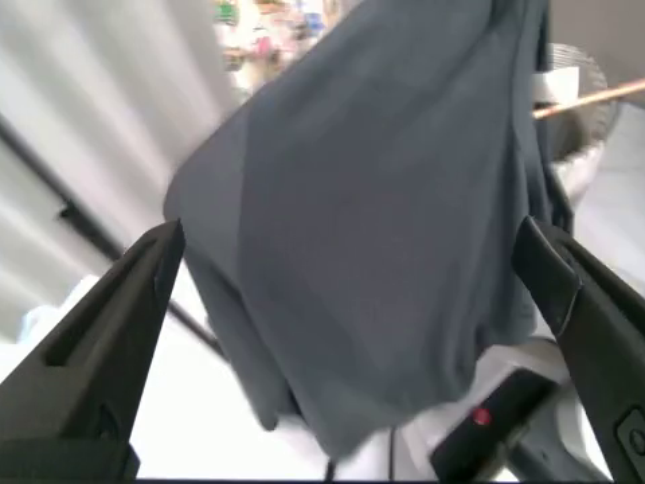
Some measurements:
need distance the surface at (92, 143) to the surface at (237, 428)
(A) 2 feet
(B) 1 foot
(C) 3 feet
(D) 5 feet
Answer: C
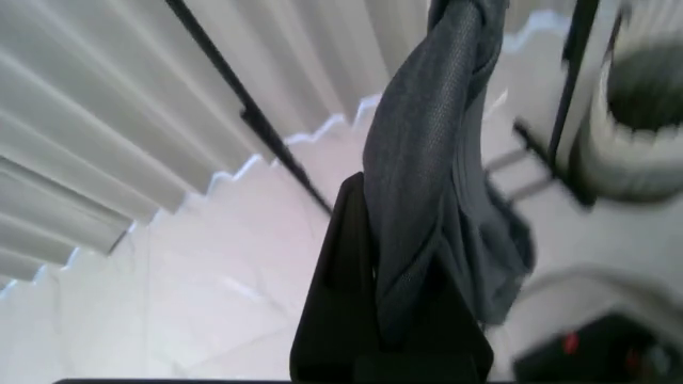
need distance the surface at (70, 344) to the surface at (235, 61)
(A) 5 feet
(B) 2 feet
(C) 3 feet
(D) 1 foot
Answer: A
